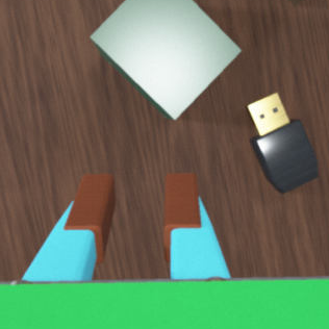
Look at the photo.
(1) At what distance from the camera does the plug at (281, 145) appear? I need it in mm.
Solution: 165 millimeters
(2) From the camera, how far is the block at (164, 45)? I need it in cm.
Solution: 13 centimeters
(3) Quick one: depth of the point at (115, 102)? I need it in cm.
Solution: 17 centimeters
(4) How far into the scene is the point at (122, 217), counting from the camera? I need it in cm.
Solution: 17 centimeters
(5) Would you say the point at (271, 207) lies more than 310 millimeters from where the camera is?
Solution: no
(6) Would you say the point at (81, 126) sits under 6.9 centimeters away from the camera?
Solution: no
